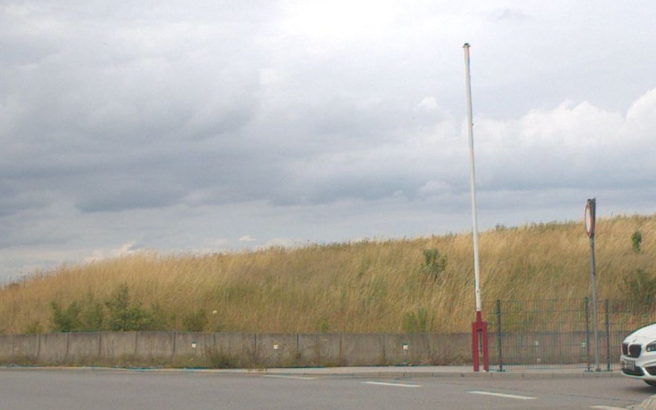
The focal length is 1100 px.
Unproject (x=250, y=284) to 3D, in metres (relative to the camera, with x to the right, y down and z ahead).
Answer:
(-2.25, 2.22, 32.59)

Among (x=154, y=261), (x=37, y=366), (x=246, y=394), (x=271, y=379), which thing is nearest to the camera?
(x=246, y=394)

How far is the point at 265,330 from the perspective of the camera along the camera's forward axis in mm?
27509

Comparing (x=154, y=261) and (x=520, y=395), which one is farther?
(x=154, y=261)

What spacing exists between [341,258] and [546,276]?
22.0 feet

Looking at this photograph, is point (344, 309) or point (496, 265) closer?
point (344, 309)

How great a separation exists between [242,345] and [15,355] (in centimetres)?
670

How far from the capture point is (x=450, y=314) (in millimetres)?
29307

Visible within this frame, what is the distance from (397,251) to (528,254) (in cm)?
462

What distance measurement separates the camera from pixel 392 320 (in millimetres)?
27083

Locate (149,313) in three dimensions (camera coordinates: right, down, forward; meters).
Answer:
(-4.59, 2.68, 28.74)

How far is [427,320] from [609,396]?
35.3 ft

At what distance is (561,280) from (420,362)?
9.05 metres

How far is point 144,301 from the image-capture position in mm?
33287

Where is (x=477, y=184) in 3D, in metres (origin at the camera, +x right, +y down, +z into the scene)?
(2.79, -0.37, 20.48)

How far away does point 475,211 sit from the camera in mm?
20325

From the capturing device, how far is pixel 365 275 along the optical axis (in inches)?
1285

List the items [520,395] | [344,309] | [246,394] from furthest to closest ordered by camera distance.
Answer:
[344,309]
[246,394]
[520,395]

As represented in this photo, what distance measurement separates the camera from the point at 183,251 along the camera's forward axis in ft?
140

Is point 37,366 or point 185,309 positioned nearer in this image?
point 37,366

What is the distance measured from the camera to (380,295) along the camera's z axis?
101 feet

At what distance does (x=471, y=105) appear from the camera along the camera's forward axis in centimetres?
2045

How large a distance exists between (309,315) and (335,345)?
468cm
